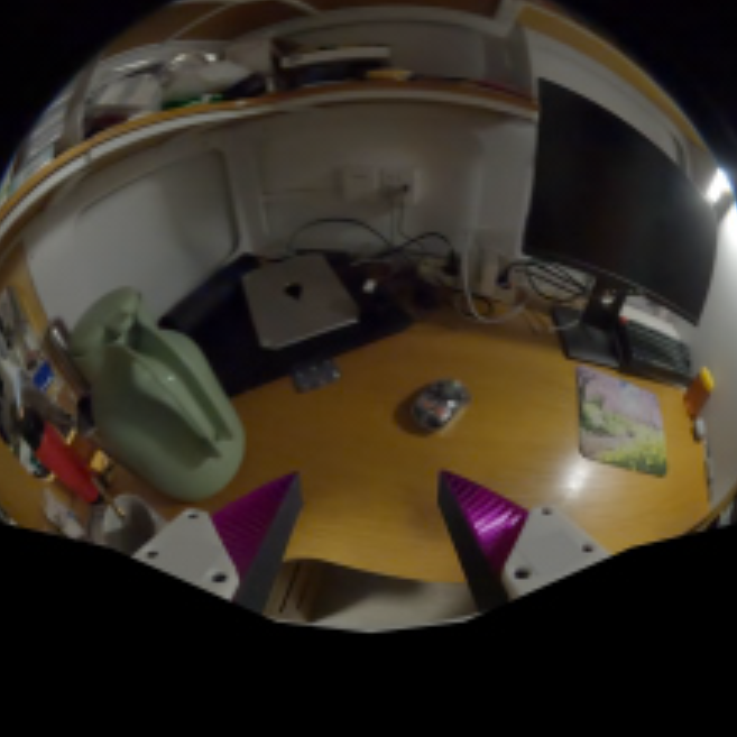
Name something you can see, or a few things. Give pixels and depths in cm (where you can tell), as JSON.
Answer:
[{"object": "keyboard", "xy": [634, 334]}, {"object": "colourful mat", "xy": [620, 415]}, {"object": "green bag", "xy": [153, 395], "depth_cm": 19.1}, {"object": "silver box", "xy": [301, 304], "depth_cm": 52.8}, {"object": "small grey mouse", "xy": [435, 405], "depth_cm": 39.5}, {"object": "dark monitor", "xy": [600, 176]}]

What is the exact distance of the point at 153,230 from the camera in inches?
17.41

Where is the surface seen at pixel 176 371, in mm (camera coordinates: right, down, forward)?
(-149, 3, 194)

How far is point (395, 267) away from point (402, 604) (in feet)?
3.550

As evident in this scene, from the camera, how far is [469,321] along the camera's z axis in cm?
57.2

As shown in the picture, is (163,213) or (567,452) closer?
(567,452)

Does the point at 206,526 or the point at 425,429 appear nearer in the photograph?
the point at 206,526

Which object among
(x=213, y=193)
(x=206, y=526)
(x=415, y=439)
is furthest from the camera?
(x=213, y=193)

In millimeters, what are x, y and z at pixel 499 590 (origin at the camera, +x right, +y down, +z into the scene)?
(39, 67, 62)

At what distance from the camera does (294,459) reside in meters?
0.376

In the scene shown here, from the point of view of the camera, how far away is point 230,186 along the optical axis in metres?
0.609

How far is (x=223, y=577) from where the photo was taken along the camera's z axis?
66 mm

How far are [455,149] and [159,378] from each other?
0.674m

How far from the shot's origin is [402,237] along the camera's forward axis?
2.267 feet

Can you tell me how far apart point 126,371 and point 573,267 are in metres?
0.607

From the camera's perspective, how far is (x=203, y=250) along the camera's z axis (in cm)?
63.3

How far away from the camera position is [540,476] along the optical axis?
34.4 cm

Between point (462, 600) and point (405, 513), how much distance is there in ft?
2.797
